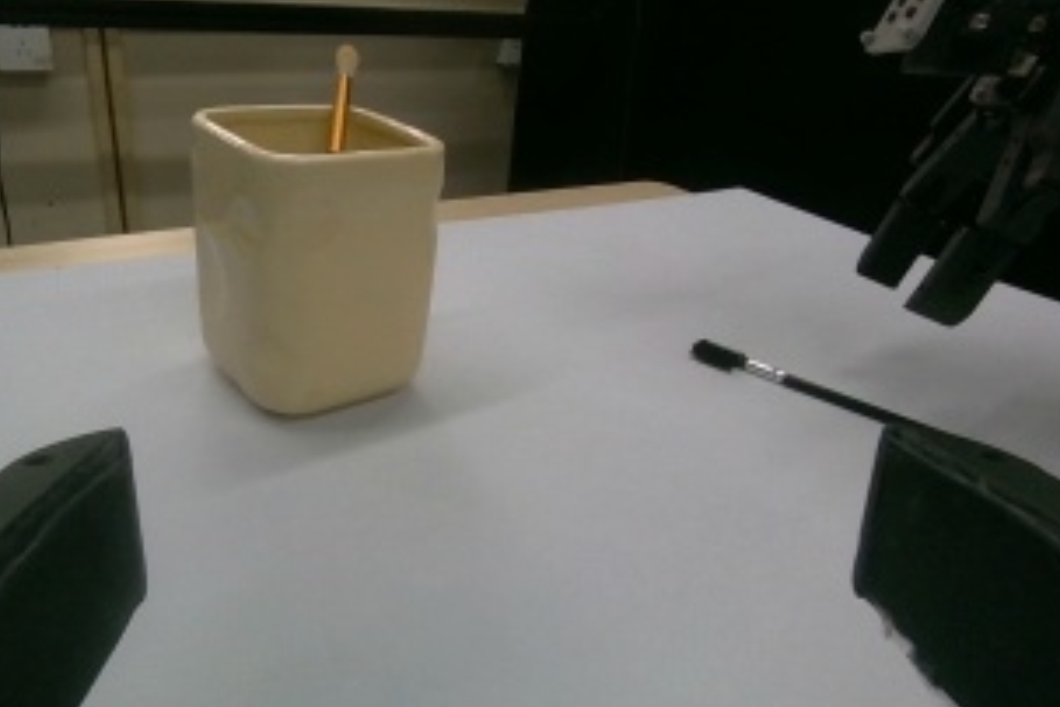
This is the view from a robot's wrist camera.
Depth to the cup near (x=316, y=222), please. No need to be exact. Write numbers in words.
two hundred seventy millimetres

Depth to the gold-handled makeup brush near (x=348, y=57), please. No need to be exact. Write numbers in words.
three hundred thirty-one millimetres

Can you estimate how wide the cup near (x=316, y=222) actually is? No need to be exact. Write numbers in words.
ninety-seven millimetres

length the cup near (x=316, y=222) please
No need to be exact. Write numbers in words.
one hundred thirty-six millimetres

